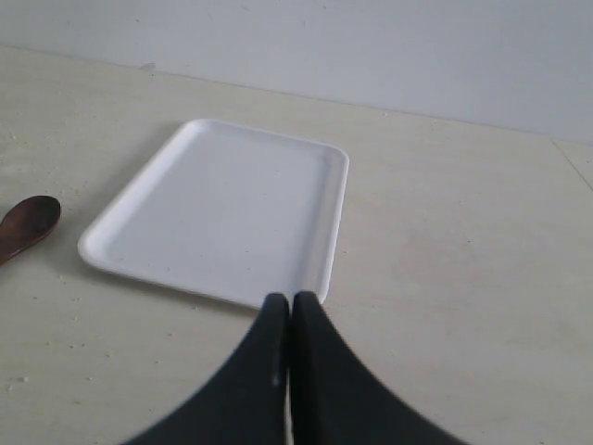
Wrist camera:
the tray at pixel (223, 205) horizontal side vs hand:
Left.
the tray at pixel (223, 205) forward separation from fingertips along the gripper's pointing direction:
30 centimetres.
